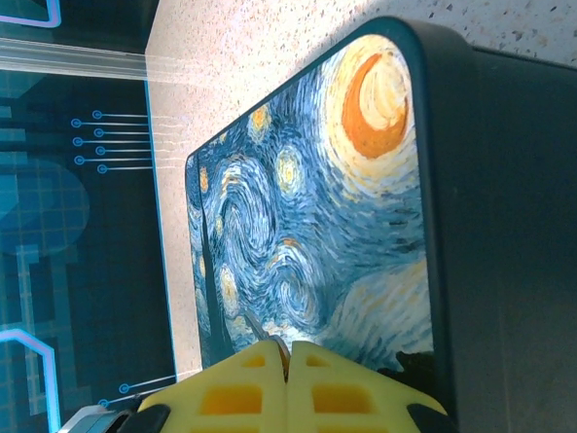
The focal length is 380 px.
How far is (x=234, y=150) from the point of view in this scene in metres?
0.15

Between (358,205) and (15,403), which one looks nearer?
(358,205)

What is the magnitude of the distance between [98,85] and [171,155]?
0.31 metres

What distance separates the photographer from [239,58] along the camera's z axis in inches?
12.76

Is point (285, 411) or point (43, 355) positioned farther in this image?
point (43, 355)

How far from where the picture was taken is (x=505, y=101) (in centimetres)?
7.5

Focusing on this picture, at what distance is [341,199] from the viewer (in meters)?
0.09

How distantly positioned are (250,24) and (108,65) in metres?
0.57

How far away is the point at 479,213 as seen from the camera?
0.07 m

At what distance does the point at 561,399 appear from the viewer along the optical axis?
78 mm

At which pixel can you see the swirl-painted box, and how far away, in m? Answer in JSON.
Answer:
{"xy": [300, 207], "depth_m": 0.107}

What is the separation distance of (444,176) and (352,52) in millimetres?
35

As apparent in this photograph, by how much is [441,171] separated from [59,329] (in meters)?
0.79

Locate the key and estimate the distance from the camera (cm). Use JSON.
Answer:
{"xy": [260, 331], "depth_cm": 13.7}

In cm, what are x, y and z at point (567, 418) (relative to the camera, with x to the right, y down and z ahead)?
(5.8, 4.2, 7.9)

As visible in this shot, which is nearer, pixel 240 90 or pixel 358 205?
pixel 358 205

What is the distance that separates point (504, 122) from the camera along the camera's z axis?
0.07 metres

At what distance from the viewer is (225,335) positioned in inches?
6.79

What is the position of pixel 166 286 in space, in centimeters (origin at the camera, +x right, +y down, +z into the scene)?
(-22.7, 13.1, 70.5)
